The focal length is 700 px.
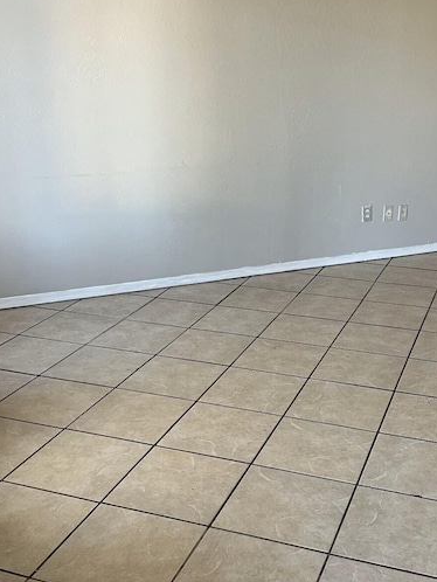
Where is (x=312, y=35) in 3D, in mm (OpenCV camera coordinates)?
(563, -1518, 4186)

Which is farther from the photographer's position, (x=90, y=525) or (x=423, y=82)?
(x=423, y=82)

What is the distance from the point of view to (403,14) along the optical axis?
4364 millimetres

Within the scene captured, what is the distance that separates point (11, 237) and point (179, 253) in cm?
98

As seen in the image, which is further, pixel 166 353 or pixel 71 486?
pixel 166 353

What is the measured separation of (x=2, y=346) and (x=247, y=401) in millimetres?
1352

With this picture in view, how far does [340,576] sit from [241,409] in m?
1.00

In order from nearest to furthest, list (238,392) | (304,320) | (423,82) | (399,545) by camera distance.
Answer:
(399,545) < (238,392) < (304,320) < (423,82)

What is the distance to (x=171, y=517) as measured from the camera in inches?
83.1

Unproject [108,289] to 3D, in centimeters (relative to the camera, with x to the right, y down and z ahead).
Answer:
(-65, -1, 420)

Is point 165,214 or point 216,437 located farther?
point 165,214

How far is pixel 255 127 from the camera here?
4.21 m

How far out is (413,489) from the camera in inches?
86.8

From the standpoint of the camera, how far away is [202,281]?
14.3 ft

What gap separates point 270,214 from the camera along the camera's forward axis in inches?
173

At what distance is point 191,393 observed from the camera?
2.91 m

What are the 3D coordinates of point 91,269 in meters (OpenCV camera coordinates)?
(-0.74, -0.12, 4.14)

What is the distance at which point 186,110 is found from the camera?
4039mm

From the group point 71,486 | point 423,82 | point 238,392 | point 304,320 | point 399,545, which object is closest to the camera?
point 399,545

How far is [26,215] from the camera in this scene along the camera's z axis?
3.91 meters

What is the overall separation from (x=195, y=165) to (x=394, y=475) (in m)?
2.41

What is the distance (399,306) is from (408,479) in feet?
5.76

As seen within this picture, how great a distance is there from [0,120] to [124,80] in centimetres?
69
